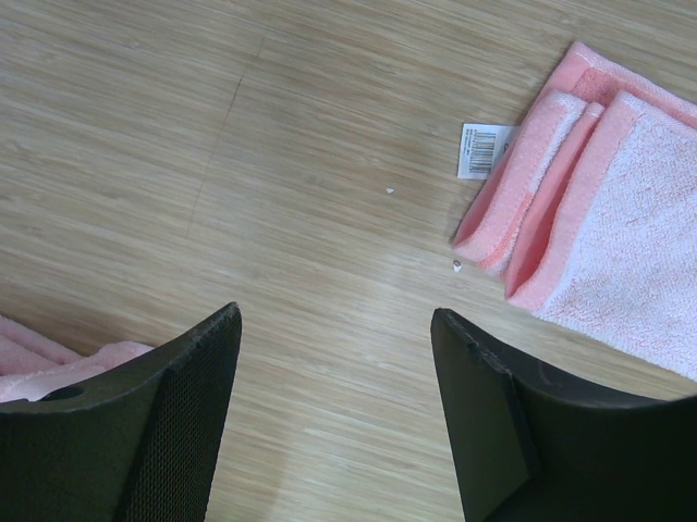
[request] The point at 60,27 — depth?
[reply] 0.238 metres.
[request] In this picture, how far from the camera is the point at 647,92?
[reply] 0.223 metres.
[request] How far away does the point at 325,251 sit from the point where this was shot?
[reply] 0.266 metres.
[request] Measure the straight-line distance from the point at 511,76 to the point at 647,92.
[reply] 0.070 metres.
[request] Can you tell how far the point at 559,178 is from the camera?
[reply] 0.228 metres.
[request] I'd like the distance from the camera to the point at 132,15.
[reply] 0.234 metres.
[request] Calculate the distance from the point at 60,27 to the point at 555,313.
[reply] 0.321 metres.
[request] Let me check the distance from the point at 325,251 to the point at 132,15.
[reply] 0.170 metres.
